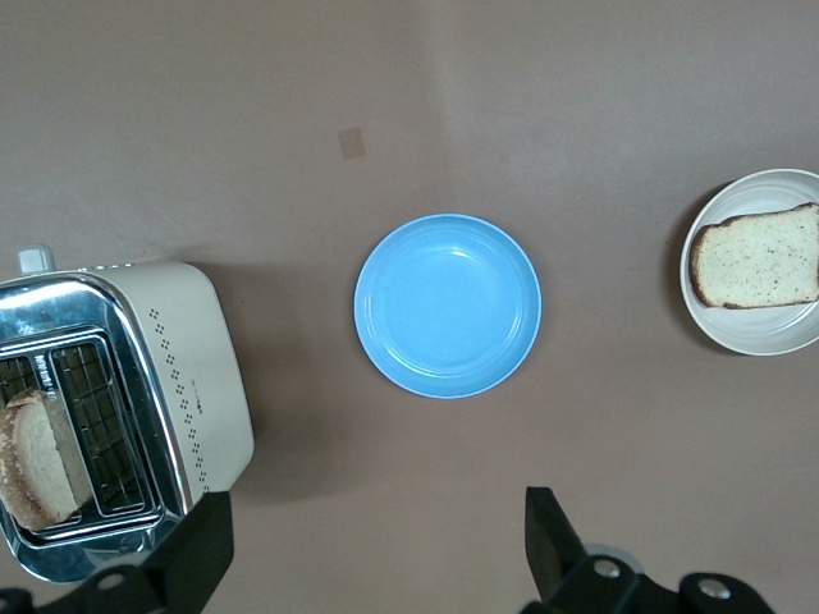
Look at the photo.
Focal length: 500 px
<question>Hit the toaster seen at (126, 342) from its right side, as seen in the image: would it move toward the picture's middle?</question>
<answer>No.</answer>
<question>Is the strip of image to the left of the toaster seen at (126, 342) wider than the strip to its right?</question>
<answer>No.</answer>
